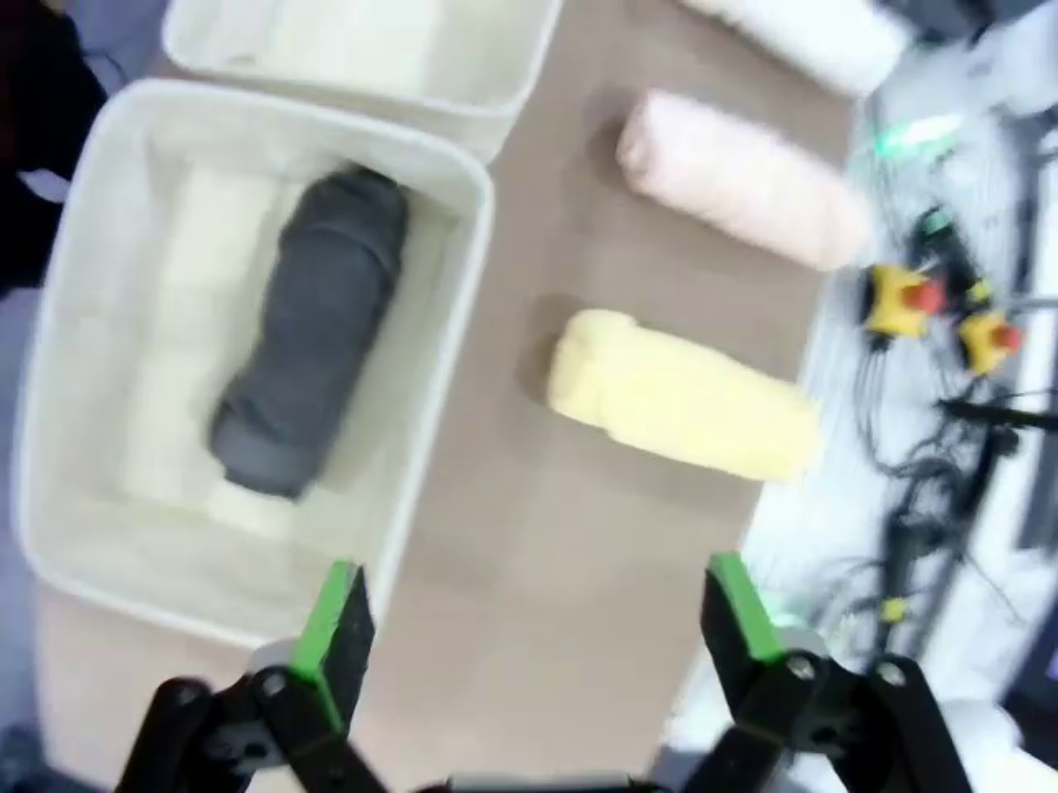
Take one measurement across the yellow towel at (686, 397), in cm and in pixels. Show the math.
Real size ≈ 8.1 cm
Edges: (664, 454), (707, 348)
Size in the image = √((707 − 664)² + (454 − 348)²) = 114 px
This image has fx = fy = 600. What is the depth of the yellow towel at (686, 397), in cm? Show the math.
Depth = focal length × real size / size in the image = 600 × 8.1 / 114 = 42.6 cm
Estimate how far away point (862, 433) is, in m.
0.700
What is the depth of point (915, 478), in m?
0.732
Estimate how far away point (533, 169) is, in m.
0.417
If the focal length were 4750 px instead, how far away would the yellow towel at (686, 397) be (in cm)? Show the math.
Depth = focal length × real size / size in the image = 4750 × 8.1 / 114 = 337.5 cm
